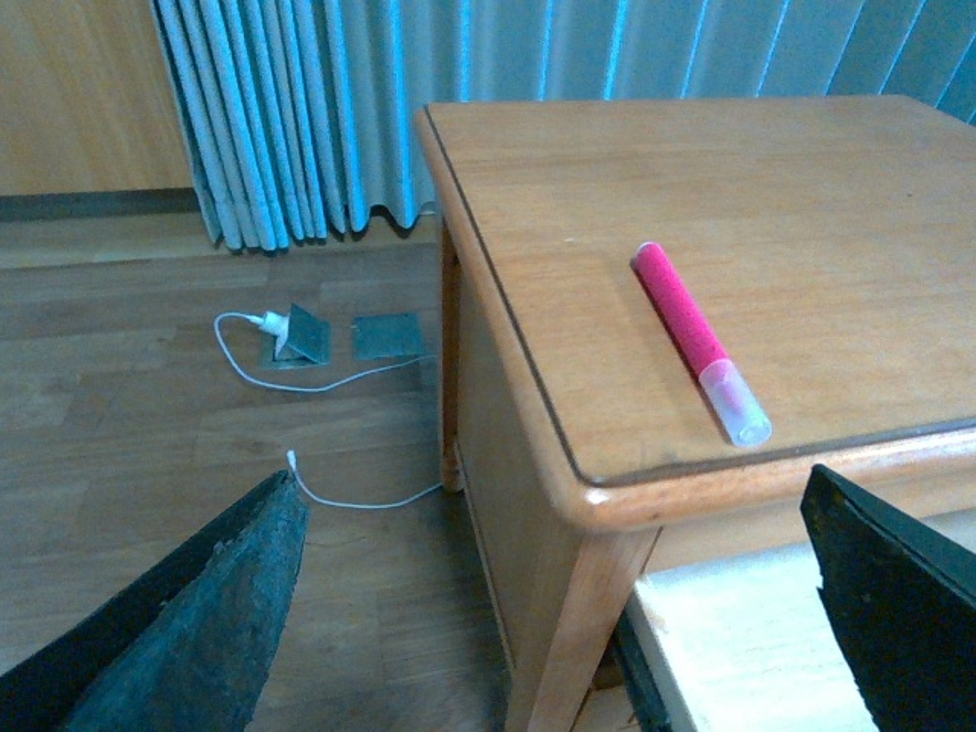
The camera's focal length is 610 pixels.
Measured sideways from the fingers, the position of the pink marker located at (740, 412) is 93 mm to the right.
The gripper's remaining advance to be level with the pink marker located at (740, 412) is 127 mm.
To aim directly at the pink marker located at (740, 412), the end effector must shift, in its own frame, down.
